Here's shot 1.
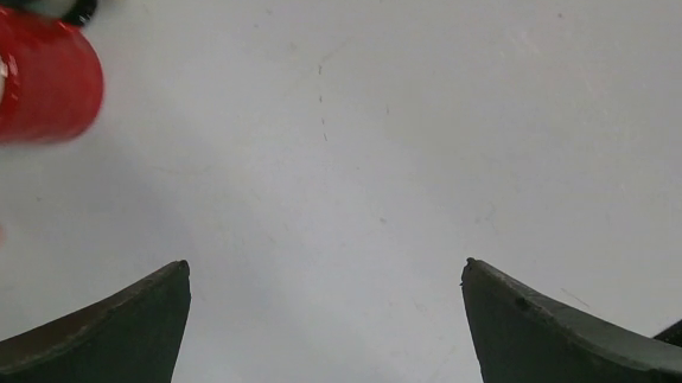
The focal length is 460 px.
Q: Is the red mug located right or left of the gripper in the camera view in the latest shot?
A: left
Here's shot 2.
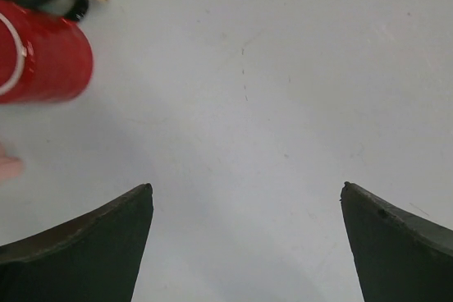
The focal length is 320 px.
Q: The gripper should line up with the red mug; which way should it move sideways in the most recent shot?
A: left
